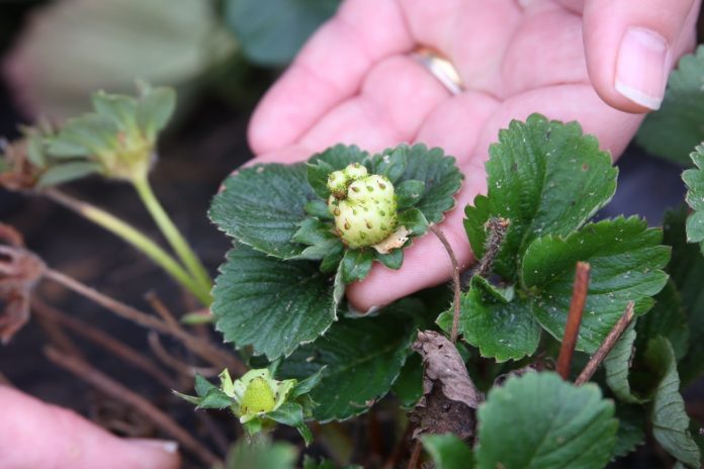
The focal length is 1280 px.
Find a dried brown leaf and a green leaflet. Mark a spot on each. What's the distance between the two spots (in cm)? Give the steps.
Dried brown leaf: at (444, 389), depth ≈ 27.0 cm
Green leaflet: at (539, 187), depth ≈ 29.5 cm
Difference across the image ≈ 4.9 cm
Depth difference = 29.5 − 27.0 = 2.5 cm
Straight-line distance = √(difference across the image² + depth difference²) = √(4.9² + 2.5²) = 5.5 cm
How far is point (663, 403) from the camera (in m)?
0.28
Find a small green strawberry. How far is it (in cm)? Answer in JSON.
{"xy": [362, 206], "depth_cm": 28.3}
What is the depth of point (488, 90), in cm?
35.5
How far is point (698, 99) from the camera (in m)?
0.33
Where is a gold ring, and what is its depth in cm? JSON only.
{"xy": [439, 69], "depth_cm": 38.1}
